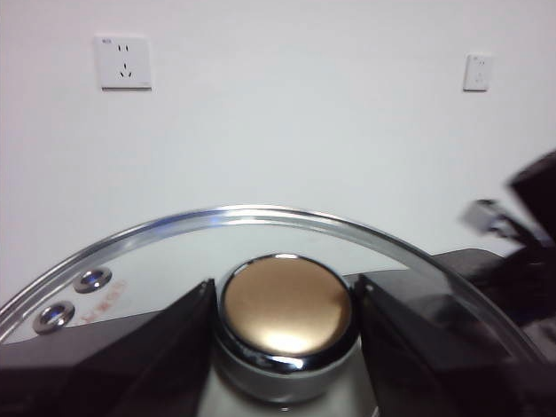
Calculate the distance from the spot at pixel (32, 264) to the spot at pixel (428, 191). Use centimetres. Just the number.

88.7

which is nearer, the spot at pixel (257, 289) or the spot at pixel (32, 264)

spot at pixel (257, 289)

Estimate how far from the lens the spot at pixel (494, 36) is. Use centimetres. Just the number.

93.4

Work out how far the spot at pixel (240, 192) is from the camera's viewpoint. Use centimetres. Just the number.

84.6

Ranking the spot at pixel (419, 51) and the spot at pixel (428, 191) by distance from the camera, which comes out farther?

spot at pixel (428, 191)

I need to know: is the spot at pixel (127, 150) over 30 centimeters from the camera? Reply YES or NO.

YES

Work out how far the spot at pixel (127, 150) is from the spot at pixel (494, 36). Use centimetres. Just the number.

85.3

